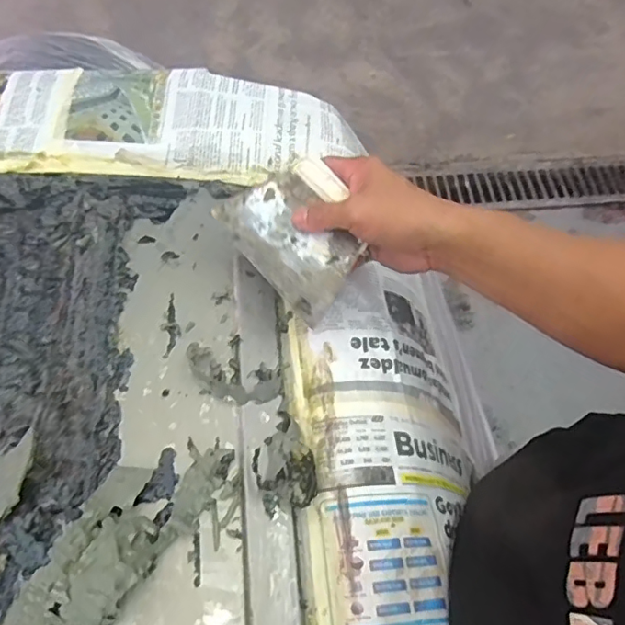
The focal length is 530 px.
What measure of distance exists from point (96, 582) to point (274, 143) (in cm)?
44.0

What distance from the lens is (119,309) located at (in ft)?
1.52

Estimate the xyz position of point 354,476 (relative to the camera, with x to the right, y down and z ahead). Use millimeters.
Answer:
(32, 124, 399)

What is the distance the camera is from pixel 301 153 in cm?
57.6

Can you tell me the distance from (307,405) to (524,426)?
1.78 meters

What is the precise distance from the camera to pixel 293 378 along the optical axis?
1.483 feet

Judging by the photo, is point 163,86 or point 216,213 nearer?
point 216,213

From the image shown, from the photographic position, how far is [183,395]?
42.9 cm

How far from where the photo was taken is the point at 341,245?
431 mm

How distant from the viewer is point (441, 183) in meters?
2.57

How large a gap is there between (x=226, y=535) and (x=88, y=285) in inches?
9.65

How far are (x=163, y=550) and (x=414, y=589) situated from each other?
176 mm

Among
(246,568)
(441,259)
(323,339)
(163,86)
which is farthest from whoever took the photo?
(163,86)

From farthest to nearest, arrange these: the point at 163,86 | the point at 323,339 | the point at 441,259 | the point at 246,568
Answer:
the point at 163,86, the point at 323,339, the point at 441,259, the point at 246,568

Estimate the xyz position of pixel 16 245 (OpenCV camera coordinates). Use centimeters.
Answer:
(-27.4, -6.2, 49.0)

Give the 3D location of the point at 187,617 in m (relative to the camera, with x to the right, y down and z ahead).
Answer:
(-0.081, 0.199, 0.346)

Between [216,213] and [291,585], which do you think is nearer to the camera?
[291,585]

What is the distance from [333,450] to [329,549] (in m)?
0.07

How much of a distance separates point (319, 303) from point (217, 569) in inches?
8.09

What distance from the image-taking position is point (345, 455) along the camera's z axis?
40.8cm

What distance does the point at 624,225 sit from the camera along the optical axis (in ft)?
7.78

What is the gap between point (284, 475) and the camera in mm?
398

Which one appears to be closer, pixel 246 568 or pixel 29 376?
pixel 246 568
